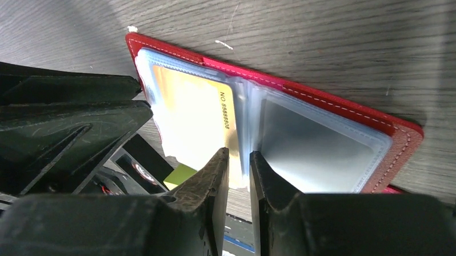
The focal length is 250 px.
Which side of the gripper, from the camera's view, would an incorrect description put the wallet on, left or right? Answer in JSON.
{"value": "left"}
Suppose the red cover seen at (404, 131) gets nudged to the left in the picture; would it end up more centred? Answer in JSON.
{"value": "yes"}
